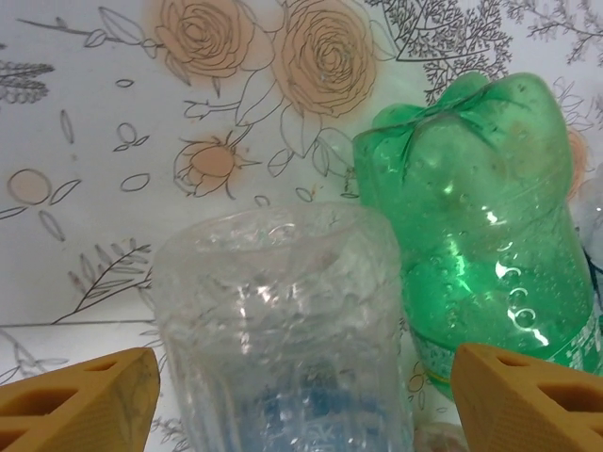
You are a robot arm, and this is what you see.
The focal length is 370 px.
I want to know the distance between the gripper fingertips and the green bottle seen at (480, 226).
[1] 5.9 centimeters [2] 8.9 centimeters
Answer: 1
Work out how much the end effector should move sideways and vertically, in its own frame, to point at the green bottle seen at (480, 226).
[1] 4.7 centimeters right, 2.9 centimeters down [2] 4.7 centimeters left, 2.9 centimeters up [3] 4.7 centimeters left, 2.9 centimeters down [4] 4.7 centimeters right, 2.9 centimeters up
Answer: 4
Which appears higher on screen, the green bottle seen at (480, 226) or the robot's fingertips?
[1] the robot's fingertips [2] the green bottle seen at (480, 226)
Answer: 2
